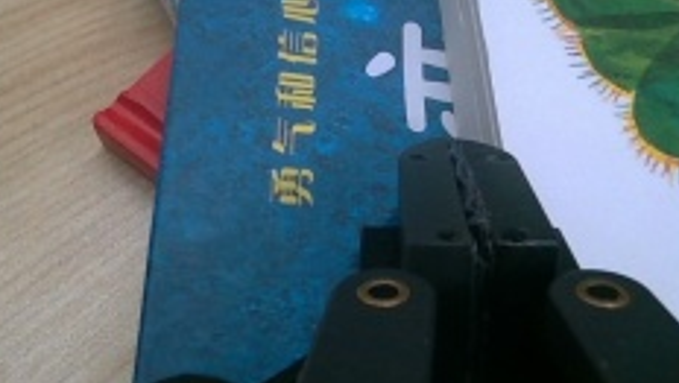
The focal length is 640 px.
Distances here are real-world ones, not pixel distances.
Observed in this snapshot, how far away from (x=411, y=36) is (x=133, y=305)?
0.248 ft

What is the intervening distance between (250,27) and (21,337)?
70 mm

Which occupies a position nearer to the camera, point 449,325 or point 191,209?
point 449,325

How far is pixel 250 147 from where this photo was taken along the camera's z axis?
0.362 feet

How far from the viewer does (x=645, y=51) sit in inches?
4.32

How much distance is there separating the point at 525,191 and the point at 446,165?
1.3 cm

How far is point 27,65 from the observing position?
13.8 cm

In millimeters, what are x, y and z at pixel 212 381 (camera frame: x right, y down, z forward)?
(-12, 19, 64)

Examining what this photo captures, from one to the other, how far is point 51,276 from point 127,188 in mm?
22

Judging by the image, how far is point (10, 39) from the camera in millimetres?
139

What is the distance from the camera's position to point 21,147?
0.132m

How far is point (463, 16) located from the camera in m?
0.109

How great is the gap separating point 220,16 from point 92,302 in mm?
59

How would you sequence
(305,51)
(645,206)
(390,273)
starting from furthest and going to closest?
(305,51) → (645,206) → (390,273)

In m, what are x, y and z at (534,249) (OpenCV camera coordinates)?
(0.023, 0.007, 0.073)

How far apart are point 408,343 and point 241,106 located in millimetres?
63

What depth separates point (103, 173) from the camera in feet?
0.437

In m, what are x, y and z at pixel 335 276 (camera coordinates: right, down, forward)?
(0.000, 0.014, 0.105)

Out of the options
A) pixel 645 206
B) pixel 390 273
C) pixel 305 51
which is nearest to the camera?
pixel 390 273

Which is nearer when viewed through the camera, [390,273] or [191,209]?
[390,273]

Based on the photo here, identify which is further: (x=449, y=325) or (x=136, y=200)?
(x=136, y=200)

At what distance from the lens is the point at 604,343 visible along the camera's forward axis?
0.060 meters

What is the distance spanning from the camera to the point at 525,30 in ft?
0.343
